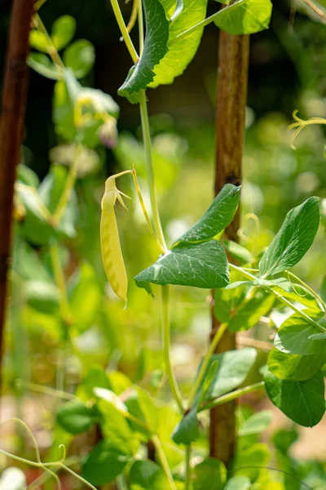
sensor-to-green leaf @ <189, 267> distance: 45.5 centimetres
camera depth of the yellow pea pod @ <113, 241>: 47.1 centimetres
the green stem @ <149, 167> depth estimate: 50.5 centimetres
